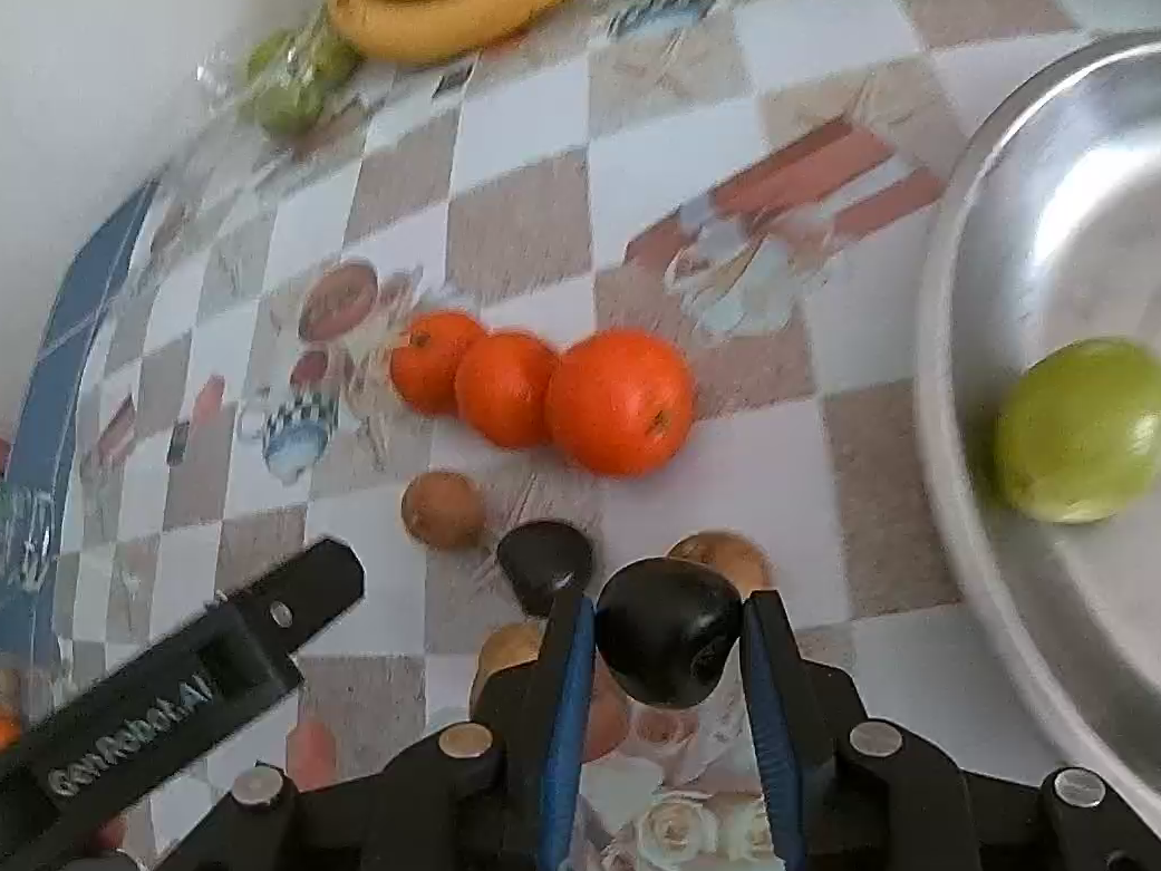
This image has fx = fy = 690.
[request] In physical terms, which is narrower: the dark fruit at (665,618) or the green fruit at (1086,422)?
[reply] the dark fruit
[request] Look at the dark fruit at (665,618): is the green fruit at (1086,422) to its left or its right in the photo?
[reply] right
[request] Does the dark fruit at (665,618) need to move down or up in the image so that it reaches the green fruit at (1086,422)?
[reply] up
